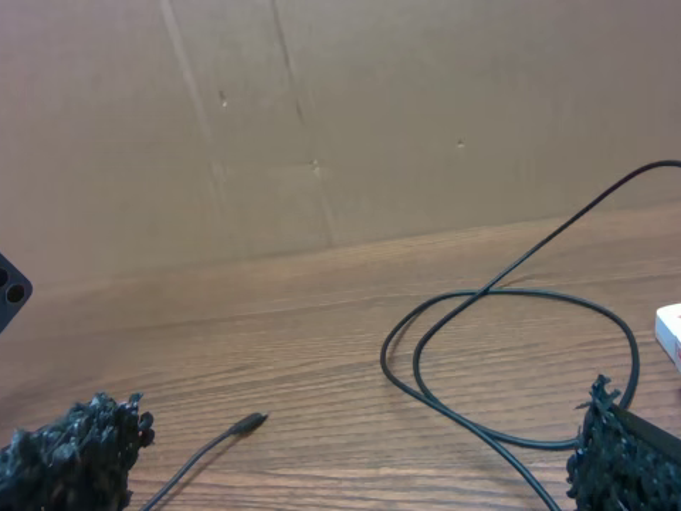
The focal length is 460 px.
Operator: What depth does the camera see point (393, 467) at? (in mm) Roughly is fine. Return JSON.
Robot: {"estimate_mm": 305}
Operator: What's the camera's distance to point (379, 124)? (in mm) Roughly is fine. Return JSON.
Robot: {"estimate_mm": 582}
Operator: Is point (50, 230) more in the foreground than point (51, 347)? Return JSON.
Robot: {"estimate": false}
